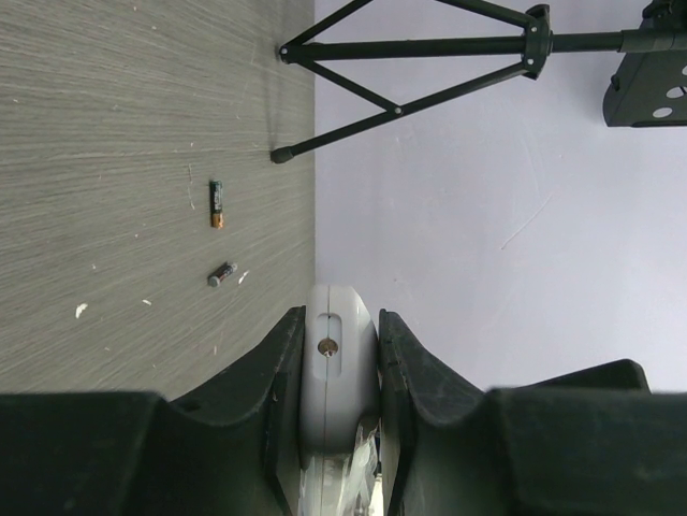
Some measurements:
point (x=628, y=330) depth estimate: 74.3 centimeters.
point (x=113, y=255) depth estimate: 30.6 centimeters.
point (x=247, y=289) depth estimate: 51.8 centimeters.
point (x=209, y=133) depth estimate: 41.9 centimeters.
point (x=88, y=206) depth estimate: 28.2 centimeters.
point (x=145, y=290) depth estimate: 34.2 centimeters.
